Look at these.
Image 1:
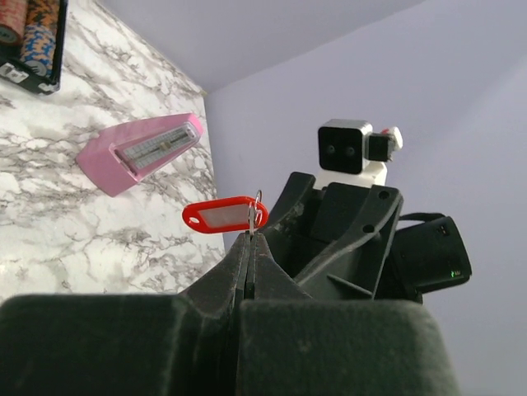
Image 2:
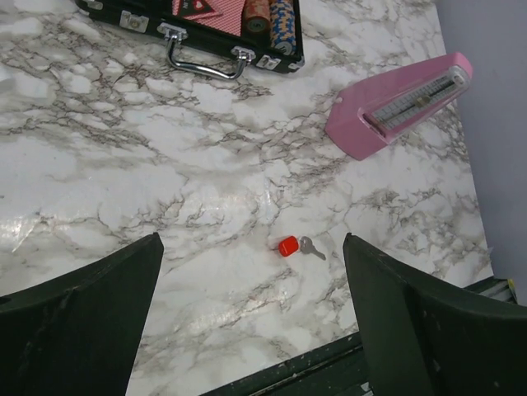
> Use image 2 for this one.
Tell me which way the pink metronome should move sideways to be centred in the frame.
left
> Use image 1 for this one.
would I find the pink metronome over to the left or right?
left
